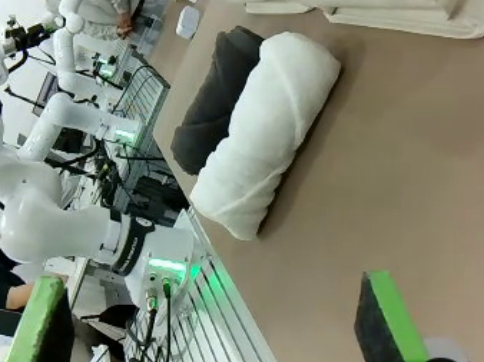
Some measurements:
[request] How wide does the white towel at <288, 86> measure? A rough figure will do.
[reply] 3 in
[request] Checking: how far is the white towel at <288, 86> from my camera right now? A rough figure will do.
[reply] 19 in
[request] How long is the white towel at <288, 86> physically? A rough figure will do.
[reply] 8 in
